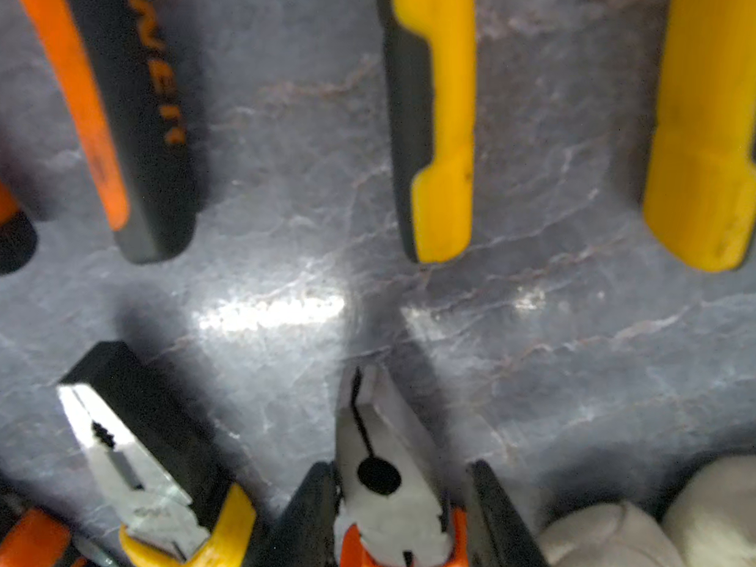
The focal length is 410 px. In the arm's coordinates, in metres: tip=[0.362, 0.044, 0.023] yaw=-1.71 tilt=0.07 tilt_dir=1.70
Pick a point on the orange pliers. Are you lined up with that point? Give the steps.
Orange pliers: pixel (393, 509)
Spot straight below the gripper: (397, 490)
Offset right in the image ≈ -0.001 m
Offset up in the image ≈ -0.001 m
Image right, in the arm's axes = (cos(yaw), sin(yaw)) = (cos(-1.71), sin(-1.71)) = (-0.139, -0.990)
Image up, in the arm's axes = (-sin(yaw), cos(yaw)) = (0.990, -0.139)
Move = offset right * image right + offset up * image up = -0.001 * (-0.139, -0.990) + (-0.001) * (0.990, -0.139) = (-0.001, 0.001) m
Goal = tip + move = (0.362, 0.044) + (-0.001, 0.001) = (0.361, 0.045) m
Length of the move = sqrt((-0.001)^2 + 0.001^2) = 0.001 m
Lined up (within 0.02 m)? 0.001 < 0.02, so yes
